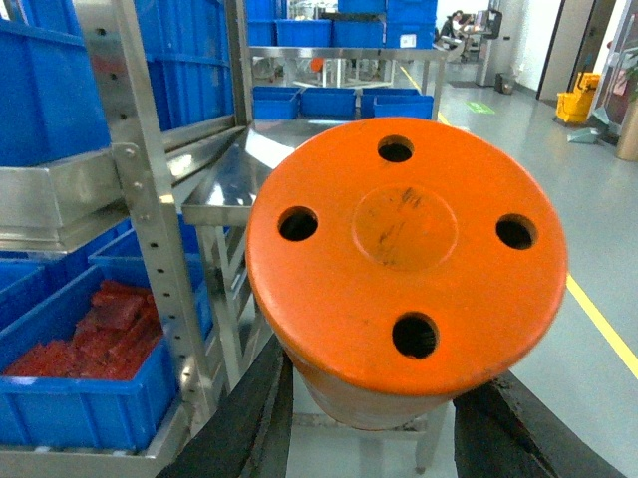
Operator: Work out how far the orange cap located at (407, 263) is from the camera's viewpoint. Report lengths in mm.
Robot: It's roughly 63 mm from the lens.
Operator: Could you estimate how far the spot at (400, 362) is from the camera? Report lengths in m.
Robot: 0.062 m.
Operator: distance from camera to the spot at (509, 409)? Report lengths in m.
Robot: Estimated at 0.070 m.
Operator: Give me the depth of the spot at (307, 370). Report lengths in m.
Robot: 0.069 m.
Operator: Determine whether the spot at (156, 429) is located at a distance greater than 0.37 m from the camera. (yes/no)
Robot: yes
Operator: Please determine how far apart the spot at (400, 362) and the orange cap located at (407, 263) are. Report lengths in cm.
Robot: About 1.5 cm apart.
